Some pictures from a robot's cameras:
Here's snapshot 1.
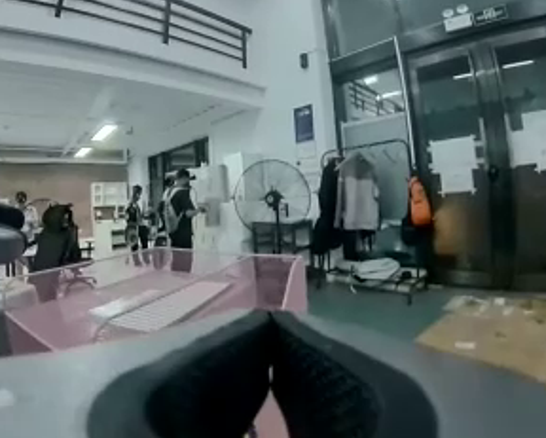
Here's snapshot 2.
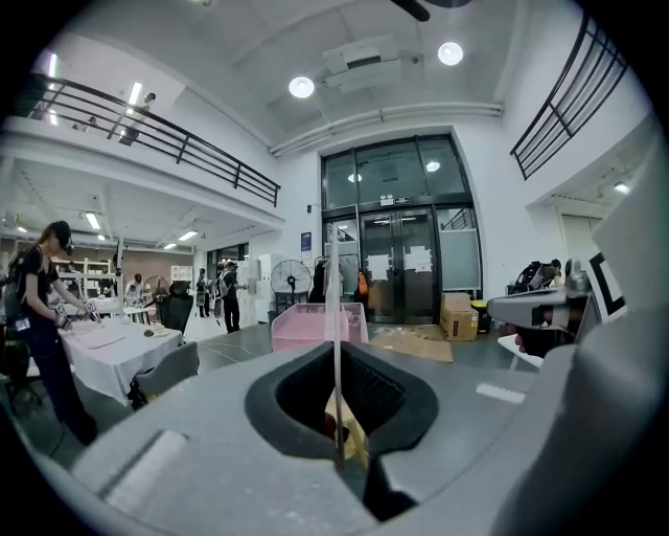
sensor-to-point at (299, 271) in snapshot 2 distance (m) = 3.01
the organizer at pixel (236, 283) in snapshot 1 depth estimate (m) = 0.45
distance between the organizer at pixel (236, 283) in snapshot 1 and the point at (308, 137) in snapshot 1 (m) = 3.05
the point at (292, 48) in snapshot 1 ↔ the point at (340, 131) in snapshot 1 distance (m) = 1.26
